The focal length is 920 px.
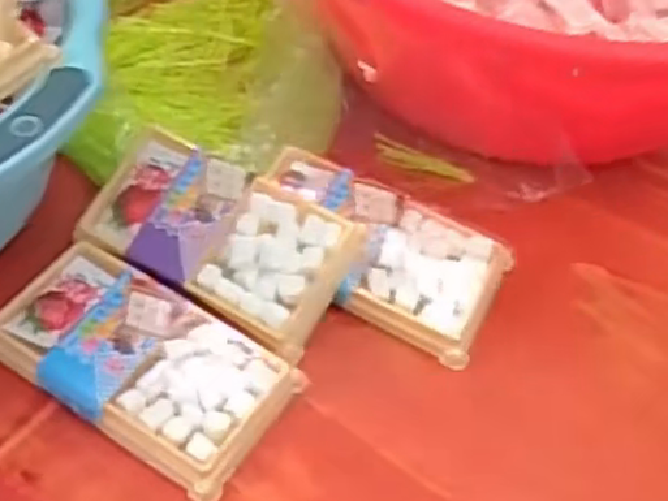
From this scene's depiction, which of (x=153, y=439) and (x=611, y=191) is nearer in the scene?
(x=153, y=439)

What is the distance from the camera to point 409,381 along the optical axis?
0.444 metres

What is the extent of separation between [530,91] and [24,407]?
29.0cm

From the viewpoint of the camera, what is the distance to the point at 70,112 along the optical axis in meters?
0.383

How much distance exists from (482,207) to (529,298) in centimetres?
6.3

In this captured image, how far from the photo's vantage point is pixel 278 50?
0.537 m

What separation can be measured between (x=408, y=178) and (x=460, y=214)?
0.038 meters

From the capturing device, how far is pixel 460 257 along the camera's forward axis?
0.474 metres

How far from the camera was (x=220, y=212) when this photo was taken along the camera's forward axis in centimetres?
45.3

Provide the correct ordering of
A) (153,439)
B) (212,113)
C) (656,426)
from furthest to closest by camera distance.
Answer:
1. (212,113)
2. (656,426)
3. (153,439)

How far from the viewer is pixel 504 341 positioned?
0.463m

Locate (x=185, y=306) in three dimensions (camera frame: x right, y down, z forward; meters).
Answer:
(-0.071, 0.027, 0.436)

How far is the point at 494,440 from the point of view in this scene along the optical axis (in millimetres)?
430

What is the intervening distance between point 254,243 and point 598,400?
176 mm

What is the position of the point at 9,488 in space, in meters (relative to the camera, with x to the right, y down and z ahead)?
(-0.138, 0.102, 0.380)

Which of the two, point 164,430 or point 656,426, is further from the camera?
point 656,426

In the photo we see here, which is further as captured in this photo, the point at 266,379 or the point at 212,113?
the point at 212,113

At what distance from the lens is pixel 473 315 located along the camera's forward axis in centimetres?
46.2

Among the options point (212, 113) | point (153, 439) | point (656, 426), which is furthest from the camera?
point (212, 113)

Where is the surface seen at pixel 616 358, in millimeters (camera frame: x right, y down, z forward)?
(134, 52, 458)

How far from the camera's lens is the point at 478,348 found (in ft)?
1.509

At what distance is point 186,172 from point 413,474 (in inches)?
7.23

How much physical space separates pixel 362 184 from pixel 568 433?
0.158m
